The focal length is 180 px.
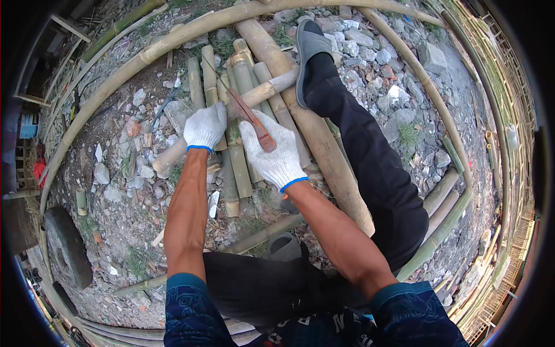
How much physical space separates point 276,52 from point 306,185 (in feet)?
1.415

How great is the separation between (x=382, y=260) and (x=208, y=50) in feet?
2.460

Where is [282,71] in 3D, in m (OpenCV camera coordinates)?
(0.024, -0.297, 0.475)

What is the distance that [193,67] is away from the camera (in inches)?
20.16

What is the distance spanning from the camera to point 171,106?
0.526m

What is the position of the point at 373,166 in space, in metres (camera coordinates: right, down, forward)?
(0.207, -0.010, 0.337)

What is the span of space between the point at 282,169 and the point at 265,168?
0.098 ft

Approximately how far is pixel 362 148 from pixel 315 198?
0.169 metres

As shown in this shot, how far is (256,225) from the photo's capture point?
56.9 centimetres

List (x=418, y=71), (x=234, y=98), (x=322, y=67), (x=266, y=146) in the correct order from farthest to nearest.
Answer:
(x=418, y=71) → (x=322, y=67) → (x=234, y=98) → (x=266, y=146)

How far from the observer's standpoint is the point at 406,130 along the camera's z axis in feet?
1.787

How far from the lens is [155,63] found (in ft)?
1.741

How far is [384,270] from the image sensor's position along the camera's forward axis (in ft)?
0.665

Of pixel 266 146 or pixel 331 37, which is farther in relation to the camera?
pixel 331 37

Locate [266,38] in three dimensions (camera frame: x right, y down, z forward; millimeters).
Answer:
(-29, -440, 472)

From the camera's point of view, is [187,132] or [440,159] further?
[440,159]

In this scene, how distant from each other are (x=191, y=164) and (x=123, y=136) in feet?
1.646

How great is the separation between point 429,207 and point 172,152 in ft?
3.151

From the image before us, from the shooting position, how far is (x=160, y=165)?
16.10 inches

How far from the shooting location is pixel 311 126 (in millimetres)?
492

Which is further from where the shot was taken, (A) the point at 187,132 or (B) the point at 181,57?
(B) the point at 181,57

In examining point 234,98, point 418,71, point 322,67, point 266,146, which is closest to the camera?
point 266,146

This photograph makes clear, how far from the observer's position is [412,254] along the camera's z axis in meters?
0.267
